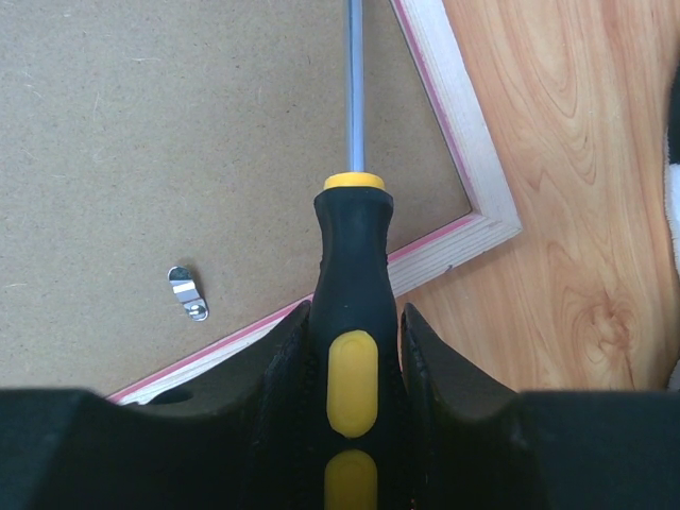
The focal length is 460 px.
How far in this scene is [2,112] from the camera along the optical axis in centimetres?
15.3

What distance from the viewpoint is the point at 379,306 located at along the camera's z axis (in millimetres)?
116

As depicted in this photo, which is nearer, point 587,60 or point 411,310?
point 411,310

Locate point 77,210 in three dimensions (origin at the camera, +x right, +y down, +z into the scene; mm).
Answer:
(-89, -15, 162)

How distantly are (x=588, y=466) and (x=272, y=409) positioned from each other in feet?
0.23

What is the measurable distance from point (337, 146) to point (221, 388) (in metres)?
0.11

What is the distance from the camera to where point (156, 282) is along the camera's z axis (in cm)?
17.2

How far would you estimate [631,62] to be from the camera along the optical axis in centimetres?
18.6

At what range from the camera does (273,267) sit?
0.18 meters

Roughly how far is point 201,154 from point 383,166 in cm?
6.5

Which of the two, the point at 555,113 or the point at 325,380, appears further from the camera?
the point at 555,113

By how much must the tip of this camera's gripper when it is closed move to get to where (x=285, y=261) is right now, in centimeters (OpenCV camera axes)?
(-2.7, -1.6, 2.8)

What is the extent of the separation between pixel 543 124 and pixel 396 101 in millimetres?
68

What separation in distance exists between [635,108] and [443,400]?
0.19 metres

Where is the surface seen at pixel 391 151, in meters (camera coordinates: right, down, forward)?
(0.020, -0.039, 0.172)

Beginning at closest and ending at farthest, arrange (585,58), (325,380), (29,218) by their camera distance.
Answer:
(325,380) < (29,218) < (585,58)

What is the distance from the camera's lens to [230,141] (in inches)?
6.45

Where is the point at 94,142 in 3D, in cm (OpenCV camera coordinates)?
(-8.2, -3.7, 15.8)

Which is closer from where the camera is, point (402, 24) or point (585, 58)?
point (402, 24)

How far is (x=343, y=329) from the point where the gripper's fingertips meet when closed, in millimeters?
38

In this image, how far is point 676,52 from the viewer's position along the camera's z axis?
18.7 cm

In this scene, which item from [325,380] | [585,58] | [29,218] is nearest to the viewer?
[325,380]

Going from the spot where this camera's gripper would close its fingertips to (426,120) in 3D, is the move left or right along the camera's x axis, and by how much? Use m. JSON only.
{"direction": "right", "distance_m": 0.027}

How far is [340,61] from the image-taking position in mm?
163

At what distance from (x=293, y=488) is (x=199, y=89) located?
0.13 metres

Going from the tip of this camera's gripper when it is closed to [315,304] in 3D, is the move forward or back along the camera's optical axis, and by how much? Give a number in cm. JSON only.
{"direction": "back", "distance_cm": 2.8}

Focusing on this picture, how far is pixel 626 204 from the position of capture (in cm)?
20.1
